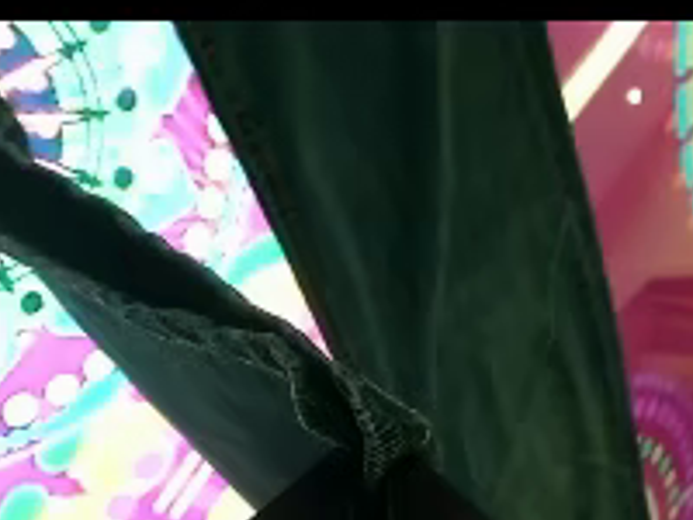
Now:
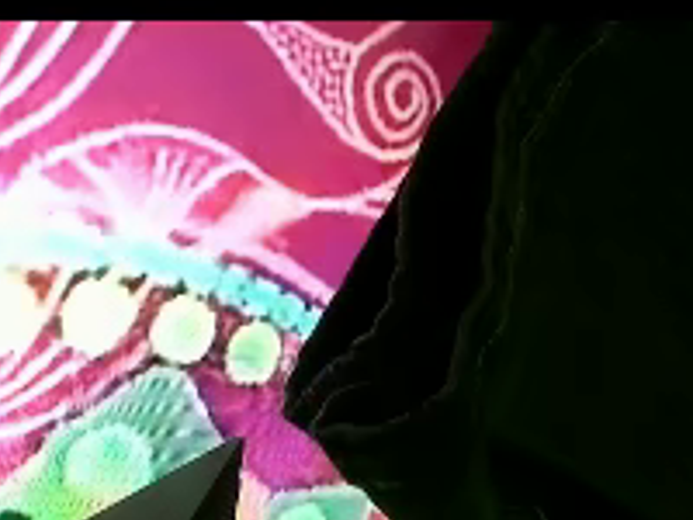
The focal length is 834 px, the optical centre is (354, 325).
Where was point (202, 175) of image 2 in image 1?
out of view
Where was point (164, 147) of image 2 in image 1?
out of view
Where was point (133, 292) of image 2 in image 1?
out of view
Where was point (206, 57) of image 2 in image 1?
out of view
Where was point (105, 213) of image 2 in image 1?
out of view
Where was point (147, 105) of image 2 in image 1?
out of view
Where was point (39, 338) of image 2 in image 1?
out of view
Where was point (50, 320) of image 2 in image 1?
out of view
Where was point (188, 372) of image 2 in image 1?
out of view
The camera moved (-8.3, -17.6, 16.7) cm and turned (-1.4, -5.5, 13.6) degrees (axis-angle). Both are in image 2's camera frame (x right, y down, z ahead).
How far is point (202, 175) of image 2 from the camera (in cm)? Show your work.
In image 1: out of view, so can't triangulate
Depth by eye ≈ 19.4 cm
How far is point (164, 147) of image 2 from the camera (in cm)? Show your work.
In image 1: out of view, so can't triangulate
Depth by eye ≈ 18.7 cm
